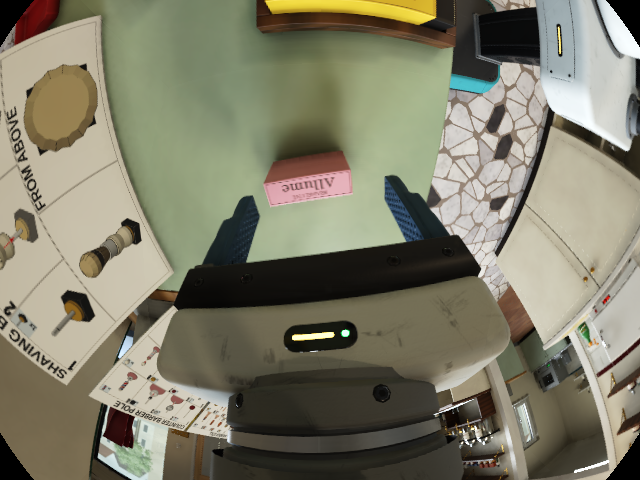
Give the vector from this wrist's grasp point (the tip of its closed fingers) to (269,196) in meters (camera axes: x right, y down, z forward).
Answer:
(-0.045, -0.007, 0.035)

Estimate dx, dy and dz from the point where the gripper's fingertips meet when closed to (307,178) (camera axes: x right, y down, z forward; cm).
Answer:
(-1.0, -2.0, 2.5)

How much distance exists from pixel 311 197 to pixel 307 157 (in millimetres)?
55

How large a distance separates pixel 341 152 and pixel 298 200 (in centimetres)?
7.3

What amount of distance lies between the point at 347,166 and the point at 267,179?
2.82 inches

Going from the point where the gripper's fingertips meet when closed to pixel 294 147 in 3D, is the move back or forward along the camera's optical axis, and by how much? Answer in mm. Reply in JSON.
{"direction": "forward", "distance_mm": 62}

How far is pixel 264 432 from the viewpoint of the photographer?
3.4 centimetres

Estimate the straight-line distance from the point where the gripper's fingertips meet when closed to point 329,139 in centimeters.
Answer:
9.4

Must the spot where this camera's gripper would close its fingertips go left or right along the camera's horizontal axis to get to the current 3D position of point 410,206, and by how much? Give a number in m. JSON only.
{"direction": "right", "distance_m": 0.051}

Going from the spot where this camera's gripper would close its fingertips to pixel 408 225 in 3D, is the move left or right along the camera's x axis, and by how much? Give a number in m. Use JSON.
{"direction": "right", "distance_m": 0.048}

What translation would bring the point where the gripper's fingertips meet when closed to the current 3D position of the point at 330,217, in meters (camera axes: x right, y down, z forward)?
(0.013, 0.004, 0.120)

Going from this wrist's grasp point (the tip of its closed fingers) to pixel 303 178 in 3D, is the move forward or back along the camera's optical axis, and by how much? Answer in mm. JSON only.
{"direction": "forward", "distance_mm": 25}

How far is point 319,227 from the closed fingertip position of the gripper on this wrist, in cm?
13.1

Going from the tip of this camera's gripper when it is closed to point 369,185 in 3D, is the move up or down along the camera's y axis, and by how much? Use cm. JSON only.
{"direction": "up", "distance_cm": 3.2}

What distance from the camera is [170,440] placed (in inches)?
80.43

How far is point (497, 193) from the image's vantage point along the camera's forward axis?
42.98 inches

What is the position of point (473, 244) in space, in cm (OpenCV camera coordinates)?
(110.0, 3.2, 135.5)

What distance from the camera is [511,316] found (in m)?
2.300

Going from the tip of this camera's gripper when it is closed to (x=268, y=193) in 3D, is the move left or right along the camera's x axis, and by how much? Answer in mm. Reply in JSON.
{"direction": "left", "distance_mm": 45}

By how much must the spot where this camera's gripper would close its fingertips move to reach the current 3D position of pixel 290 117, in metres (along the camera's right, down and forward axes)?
(-0.029, -0.091, 0.042)
